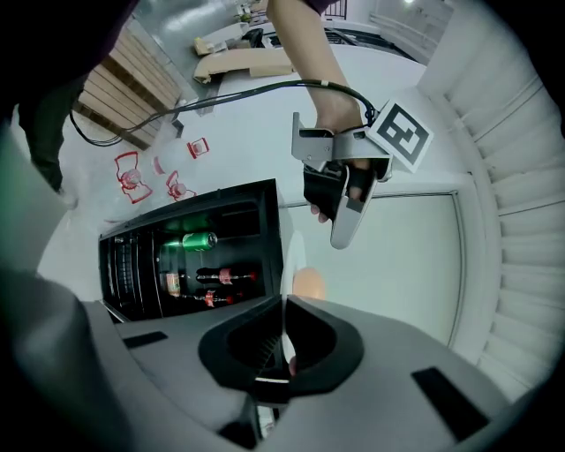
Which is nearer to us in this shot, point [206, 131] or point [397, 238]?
point [397, 238]
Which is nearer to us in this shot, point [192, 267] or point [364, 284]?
point [192, 267]
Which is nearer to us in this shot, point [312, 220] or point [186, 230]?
point [186, 230]
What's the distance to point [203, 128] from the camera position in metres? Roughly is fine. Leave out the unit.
0.91
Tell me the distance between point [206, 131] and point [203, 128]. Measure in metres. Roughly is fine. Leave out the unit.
0.06
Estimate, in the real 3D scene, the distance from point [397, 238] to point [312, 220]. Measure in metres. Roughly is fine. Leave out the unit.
0.63
